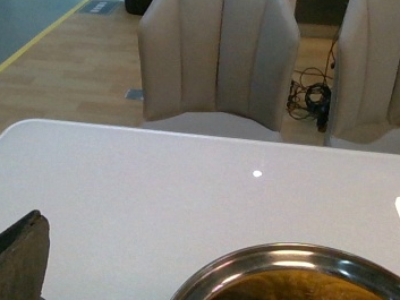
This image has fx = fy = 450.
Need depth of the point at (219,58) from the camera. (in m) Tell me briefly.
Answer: Roughly 1.46 m from the viewpoint.
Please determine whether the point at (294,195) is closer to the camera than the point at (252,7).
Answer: Yes
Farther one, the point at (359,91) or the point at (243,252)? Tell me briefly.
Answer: It would be the point at (359,91).
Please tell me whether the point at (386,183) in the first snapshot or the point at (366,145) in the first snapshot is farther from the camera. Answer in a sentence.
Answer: That would be the point at (366,145) in the first snapshot.
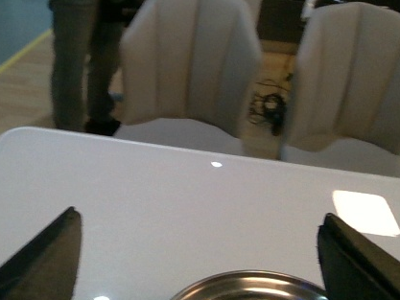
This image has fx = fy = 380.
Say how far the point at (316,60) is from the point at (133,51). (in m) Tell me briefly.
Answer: Around 0.61 m, point to point.
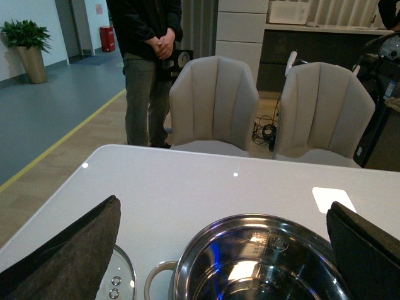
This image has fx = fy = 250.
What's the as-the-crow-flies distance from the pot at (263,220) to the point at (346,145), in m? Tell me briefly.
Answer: approx 1.22 m
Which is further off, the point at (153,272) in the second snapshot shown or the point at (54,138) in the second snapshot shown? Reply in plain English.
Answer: The point at (54,138) in the second snapshot shown, by depth.
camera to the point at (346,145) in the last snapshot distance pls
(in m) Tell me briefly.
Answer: Maybe 1.37 m.
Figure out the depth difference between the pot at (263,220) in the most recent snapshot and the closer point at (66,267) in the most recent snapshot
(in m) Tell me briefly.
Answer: Roughly 0.32 m farther from the camera.
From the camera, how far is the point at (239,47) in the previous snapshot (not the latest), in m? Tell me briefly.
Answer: Roughly 1.29 m.
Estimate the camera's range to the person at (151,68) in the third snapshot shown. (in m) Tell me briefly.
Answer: I'd say 1.62 m.
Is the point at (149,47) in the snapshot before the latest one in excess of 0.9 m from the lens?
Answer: Yes
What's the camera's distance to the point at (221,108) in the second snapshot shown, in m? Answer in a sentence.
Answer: The camera is 1.41 m from the point at (221,108) in the second snapshot shown.
